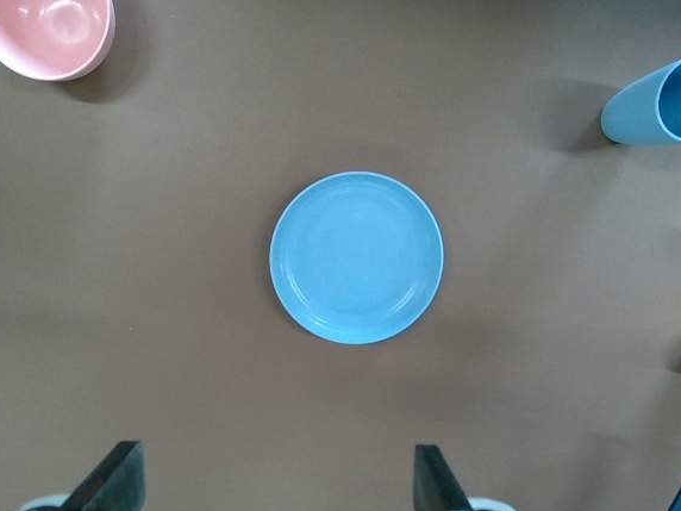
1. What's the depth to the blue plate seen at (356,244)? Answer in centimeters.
54cm
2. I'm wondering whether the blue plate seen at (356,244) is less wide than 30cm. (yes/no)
yes
